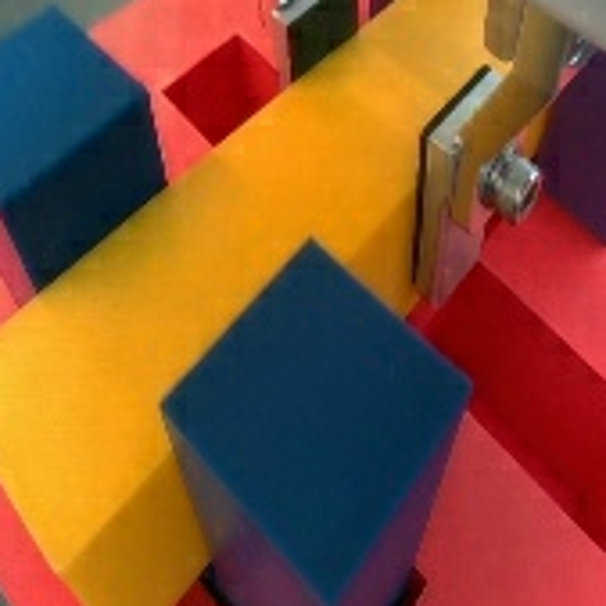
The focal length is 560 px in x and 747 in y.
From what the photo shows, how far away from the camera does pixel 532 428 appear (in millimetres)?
181

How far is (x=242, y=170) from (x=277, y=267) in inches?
0.85

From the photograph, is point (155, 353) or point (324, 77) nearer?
point (155, 353)

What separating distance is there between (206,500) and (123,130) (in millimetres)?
53

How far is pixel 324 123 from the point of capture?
12.4 cm

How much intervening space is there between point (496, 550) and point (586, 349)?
55 millimetres

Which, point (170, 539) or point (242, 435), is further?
point (170, 539)

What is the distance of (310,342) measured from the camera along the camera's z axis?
0.080 m

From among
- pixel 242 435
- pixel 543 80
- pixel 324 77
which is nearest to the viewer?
pixel 242 435

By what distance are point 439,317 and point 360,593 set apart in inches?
4.51

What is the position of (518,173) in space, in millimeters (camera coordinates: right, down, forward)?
(41, -19, 104)

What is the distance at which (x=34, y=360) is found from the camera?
0.097 metres

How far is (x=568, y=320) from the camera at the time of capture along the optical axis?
158mm

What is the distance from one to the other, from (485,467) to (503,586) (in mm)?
22

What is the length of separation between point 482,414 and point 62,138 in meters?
0.148

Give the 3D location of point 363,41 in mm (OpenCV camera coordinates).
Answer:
(15, -49, 139)

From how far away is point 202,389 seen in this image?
7.7 cm

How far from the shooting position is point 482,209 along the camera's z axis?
0.116 meters

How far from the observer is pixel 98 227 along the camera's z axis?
0.111 m

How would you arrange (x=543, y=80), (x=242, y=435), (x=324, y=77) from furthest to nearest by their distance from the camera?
(x=324, y=77), (x=543, y=80), (x=242, y=435)

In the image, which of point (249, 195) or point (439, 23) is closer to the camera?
point (249, 195)

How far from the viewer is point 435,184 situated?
0.111 metres

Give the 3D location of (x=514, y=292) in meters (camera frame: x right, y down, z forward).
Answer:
(0.063, -0.002, 0.161)
